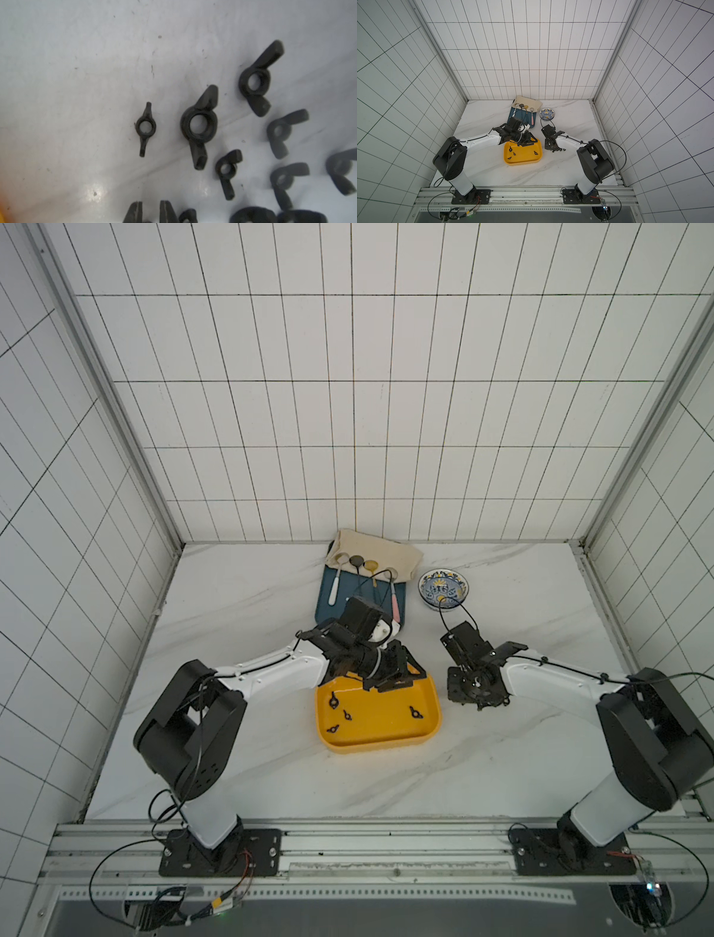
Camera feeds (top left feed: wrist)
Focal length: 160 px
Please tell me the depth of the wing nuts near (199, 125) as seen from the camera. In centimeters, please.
10.0 centimeters
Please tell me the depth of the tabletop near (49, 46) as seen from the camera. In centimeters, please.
8.3 centimeters
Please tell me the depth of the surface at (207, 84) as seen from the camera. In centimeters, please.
9.9 centimeters
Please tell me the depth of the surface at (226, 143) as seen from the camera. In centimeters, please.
10.5 centimeters
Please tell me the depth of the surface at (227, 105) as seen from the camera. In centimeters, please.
10.3 centimeters
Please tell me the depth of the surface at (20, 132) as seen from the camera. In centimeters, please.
8.4 centimeters
